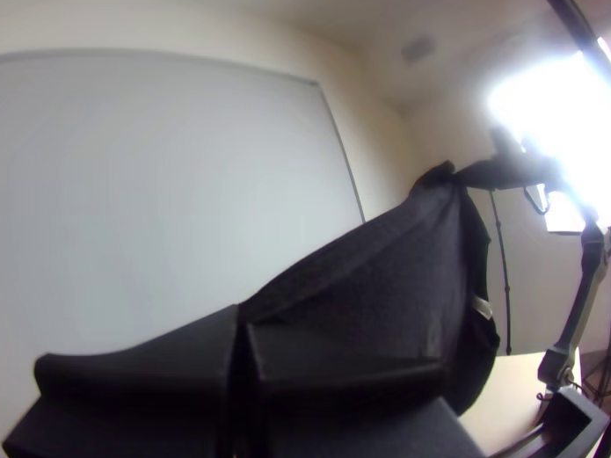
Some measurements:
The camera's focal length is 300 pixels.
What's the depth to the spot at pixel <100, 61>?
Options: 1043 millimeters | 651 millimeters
651 millimeters
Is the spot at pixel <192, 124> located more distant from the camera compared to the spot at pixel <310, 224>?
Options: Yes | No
No
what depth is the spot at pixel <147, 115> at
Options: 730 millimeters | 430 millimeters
730 millimeters
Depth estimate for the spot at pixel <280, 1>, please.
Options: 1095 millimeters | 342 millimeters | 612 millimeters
1095 millimeters
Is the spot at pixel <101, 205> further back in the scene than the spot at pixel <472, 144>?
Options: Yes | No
No
